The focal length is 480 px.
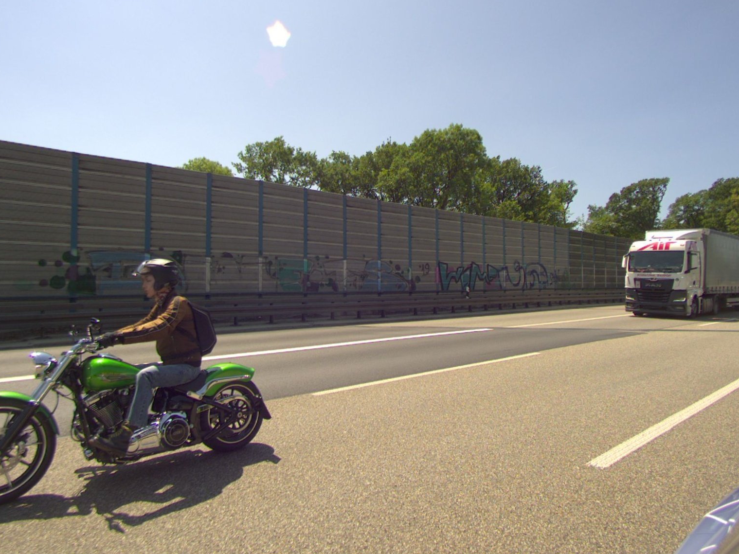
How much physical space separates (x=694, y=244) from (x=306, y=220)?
1701cm

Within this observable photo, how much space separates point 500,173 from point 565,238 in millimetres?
41727

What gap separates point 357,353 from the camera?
990 centimetres

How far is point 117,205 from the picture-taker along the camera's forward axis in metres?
13.7

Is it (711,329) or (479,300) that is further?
(479,300)

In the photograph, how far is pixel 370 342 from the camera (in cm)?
1179

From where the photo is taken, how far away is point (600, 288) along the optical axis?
36.6 metres

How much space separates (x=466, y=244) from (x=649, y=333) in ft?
38.5

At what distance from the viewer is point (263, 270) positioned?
56.3 ft

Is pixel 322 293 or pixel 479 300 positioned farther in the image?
pixel 479 300

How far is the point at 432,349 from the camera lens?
10.7 meters

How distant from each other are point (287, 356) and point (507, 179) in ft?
219

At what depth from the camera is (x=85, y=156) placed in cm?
1314

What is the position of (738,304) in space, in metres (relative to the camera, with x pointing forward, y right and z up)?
(29.36, 21.06, -1.50)

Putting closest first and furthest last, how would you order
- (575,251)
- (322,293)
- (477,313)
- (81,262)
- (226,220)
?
(81,262)
(226,220)
(322,293)
(477,313)
(575,251)

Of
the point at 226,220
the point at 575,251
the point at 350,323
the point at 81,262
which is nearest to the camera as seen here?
the point at 81,262

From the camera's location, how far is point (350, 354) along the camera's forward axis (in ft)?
31.8

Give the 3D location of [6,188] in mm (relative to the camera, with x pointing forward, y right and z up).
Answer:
(11771, -9339, 2190)

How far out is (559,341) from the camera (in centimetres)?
1252

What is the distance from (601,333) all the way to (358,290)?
29.9 ft

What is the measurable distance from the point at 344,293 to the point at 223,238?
568cm

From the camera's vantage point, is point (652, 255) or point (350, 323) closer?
point (350, 323)

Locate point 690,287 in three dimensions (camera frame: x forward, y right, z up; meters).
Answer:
(21.96, 13.80, -0.45)
